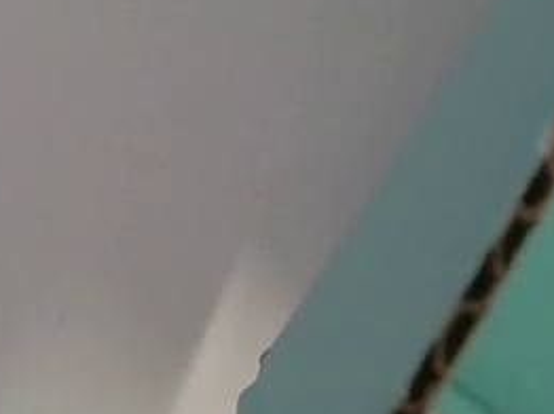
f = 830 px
Using depth, how far is the surface at <13, 201> from the surface at <335, 55>?
Answer:
8.9 cm
Depth of the surface at <13, 201> from the viewer?
Answer:
20.8 cm
How far into the scene is the surface at <335, 55>, counting from the camera?
Answer:
20.9 cm
Could you tell me how far apart the surface at <328, 24> and the surface at <366, 3> really are?
Answer:
1.1 cm
How far away does the surface at <206, 123> sit from the point where this was shot?
Answer:
20.8 cm
